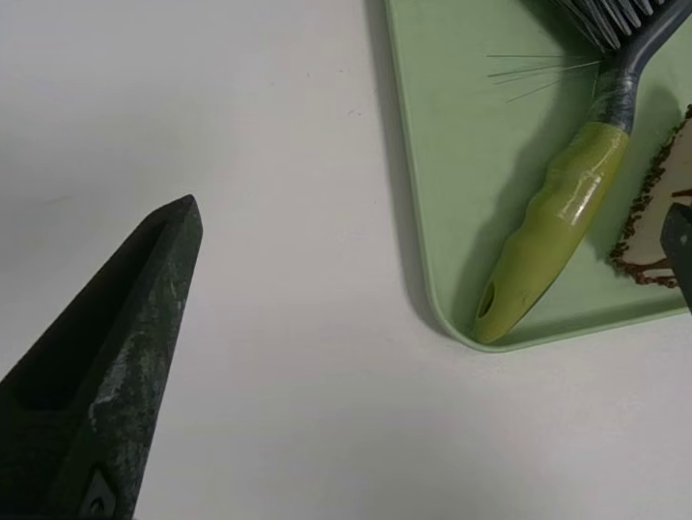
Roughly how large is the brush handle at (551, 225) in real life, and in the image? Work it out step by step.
True size ≈ 14.4 cm
Edge pixels: (484, 344), (637, 77)
Size in the image = √((637 - 484)² + (344 - 77)²) = 308 px
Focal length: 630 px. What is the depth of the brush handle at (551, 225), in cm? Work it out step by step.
Depth = focal length · true size / size in the image = 630 · 14.4 / 308 = 29.5 cm
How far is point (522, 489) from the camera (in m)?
0.304
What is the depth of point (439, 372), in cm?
29.4
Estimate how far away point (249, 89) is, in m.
0.275
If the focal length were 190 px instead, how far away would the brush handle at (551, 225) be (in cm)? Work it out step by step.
Depth = focal length · true size / size in the image = 190 · 14.4 / 308 = 8.9 cm
